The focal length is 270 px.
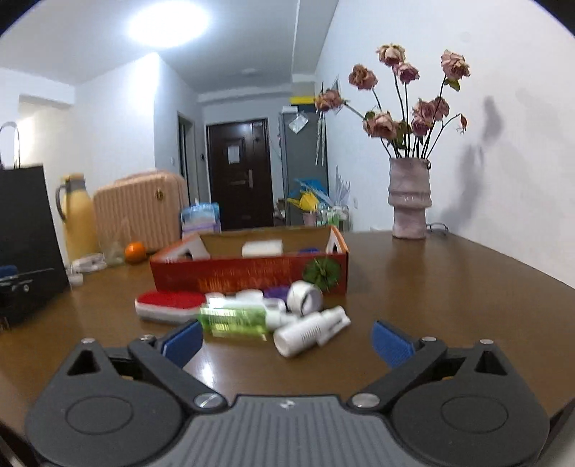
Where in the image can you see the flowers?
[406, 104]

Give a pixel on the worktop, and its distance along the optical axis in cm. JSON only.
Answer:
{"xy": [431, 287], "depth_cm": 40.9}

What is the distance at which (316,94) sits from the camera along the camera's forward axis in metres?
3.193

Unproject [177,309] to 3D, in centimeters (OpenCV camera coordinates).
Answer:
(-14.9, 6.7, 33.2)

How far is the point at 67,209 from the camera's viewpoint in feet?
2.131

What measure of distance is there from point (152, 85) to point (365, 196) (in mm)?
2678

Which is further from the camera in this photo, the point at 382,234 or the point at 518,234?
the point at 382,234

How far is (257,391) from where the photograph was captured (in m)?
0.223

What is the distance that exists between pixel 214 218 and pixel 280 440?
0.736 metres

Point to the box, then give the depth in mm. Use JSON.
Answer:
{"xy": [251, 276], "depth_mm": 404}

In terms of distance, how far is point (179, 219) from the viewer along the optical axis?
0.725 m

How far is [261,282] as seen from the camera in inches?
15.99

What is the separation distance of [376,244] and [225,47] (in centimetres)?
327.2

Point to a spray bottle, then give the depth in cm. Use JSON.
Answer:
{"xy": [310, 330], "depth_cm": 28.4}

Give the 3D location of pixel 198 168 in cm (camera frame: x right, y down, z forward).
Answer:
(-155.3, -156.3, 422.9)

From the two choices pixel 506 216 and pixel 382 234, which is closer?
pixel 506 216

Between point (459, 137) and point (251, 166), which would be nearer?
point (459, 137)

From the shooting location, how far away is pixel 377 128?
0.549 meters

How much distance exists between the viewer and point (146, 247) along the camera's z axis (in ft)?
2.349

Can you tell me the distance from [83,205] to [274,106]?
4564 mm

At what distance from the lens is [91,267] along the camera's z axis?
61.1cm
